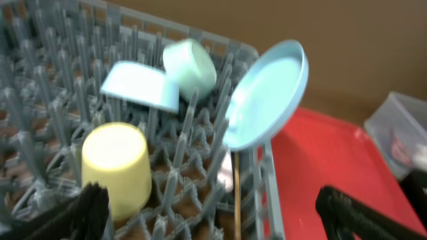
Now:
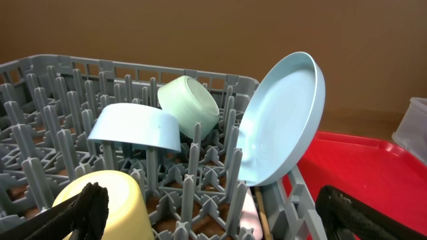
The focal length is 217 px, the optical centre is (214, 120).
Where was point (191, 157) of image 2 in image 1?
[187, 118]
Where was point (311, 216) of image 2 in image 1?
[269, 180]
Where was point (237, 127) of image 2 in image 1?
[229, 97]
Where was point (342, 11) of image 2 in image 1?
out of view
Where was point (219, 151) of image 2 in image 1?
[210, 113]
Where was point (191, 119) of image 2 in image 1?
[191, 83]
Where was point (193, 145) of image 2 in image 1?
[189, 108]
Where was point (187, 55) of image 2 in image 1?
[195, 11]
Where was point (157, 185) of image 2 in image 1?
[155, 135]
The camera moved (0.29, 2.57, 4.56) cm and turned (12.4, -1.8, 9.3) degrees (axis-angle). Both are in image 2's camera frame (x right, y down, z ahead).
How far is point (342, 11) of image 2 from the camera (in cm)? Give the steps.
In image 1: out of view, so can't triangulate
Depth ≈ 52.8 cm
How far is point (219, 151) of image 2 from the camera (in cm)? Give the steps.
In image 1: (210, 113)
Lens distortion: small
With the camera's turn undone = (210, 113) rotated by (-12.4, 1.8, -9.3) degrees = (220, 160)
Disparity in y = 160 - 151 = 9 px, too small to triangulate
Depth ≈ 37.0 cm
